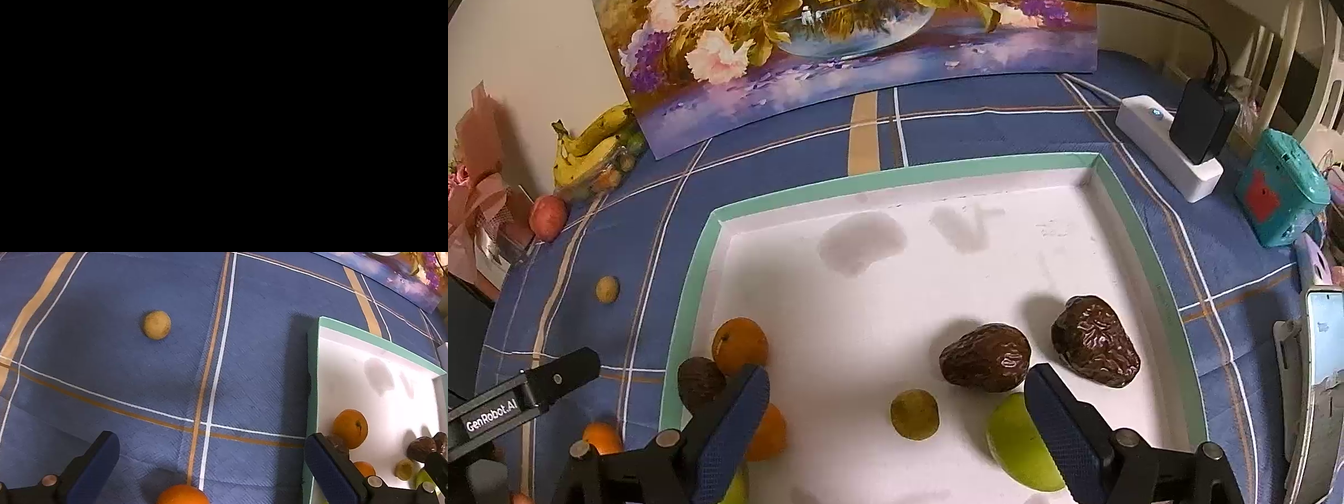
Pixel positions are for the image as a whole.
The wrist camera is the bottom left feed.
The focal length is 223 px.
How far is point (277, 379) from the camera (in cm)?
19.9
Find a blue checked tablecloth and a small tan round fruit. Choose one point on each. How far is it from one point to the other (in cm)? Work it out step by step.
Blue checked tablecloth: pixel (98, 366), depth ≈ 18.3 cm
Small tan round fruit: pixel (156, 325), depth ≈ 18.8 cm
Difference in the image plane ≈ 6.5 cm
Depth difference = 18.8 - 18.3 = 0.5 cm
Total distance = sqrt(difference in the image plane^2 + depth difference^2) = sqrt(6.5^2 + 0.5^2) = 6.5 cm
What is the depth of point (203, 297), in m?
0.229
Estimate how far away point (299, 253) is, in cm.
29.8
